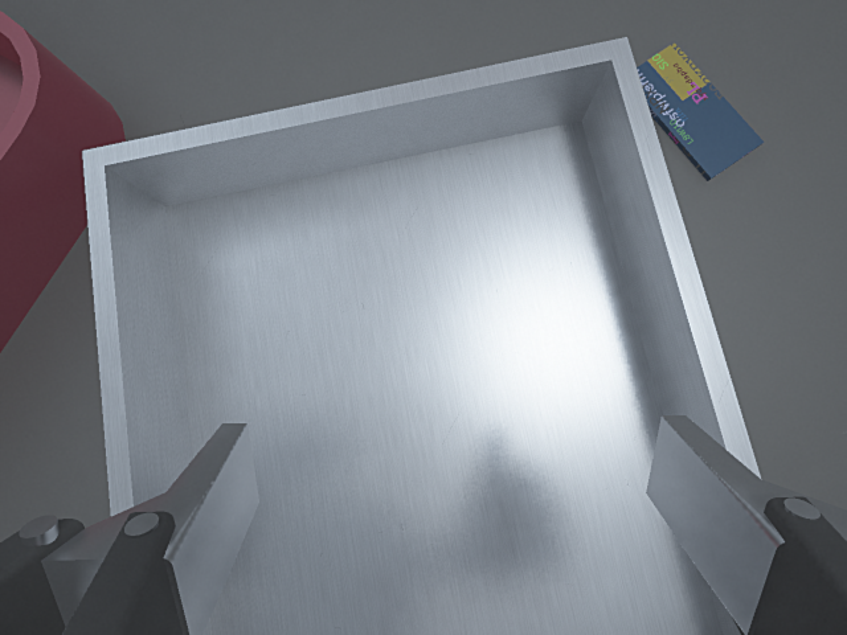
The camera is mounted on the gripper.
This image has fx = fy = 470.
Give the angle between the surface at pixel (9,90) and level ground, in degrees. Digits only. 0
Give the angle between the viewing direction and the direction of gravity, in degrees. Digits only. 10
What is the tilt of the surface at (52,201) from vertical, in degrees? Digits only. 0
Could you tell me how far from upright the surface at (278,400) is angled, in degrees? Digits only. 90
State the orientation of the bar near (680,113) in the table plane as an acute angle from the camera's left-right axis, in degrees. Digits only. 56
